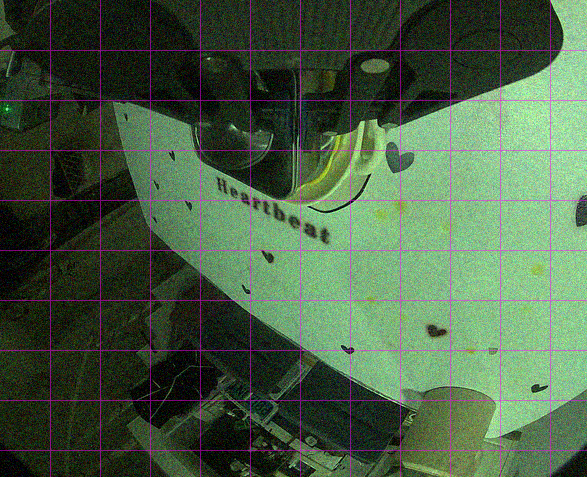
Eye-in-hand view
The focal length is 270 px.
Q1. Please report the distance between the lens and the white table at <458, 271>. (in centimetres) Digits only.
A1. 25.0

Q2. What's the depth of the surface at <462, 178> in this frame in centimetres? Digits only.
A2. 21.0

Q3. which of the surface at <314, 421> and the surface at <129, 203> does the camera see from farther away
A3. surface at <129, 203>

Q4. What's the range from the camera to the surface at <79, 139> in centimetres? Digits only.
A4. 182.6

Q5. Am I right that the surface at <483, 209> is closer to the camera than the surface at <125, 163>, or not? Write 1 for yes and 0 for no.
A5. 1

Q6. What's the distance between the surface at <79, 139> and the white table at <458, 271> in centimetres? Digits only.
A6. 270.7

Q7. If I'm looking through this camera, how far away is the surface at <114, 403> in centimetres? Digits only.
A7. 138.8

